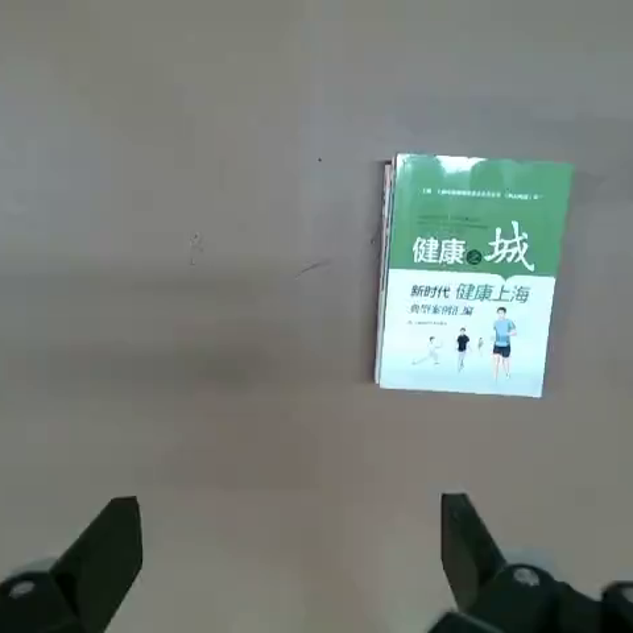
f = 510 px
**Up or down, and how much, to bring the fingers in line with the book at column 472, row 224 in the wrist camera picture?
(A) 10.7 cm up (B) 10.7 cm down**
(A) 10.7 cm up

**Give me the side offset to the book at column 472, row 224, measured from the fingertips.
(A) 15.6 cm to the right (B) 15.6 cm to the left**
(A) 15.6 cm to the right

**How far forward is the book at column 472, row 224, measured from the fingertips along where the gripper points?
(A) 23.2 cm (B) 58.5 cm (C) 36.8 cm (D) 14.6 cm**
(C) 36.8 cm

